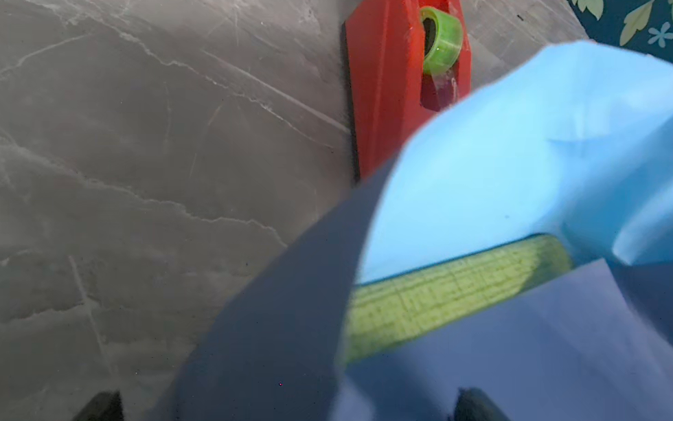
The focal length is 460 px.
Kindly provide the distance between the spot at 131,414 and the gift box near 450,295. Report lengths in metres. A rough figure will do. Just the number. -> 0.14
Estimate, in the real 3D scene, the distance from the spot at 240,144 to the spot at 1,104. Report lengths in metres. A rough figure will do. Just the number. -> 0.12
Looking at this photo, what's the depth of the gift box near 450,295? Report lengths in metres. A rough figure will do. Just the number. -> 0.13
What is the depth value of the spot at 88,414? Report lengths in metres. A rough figure will do. Just the number. -> 0.09
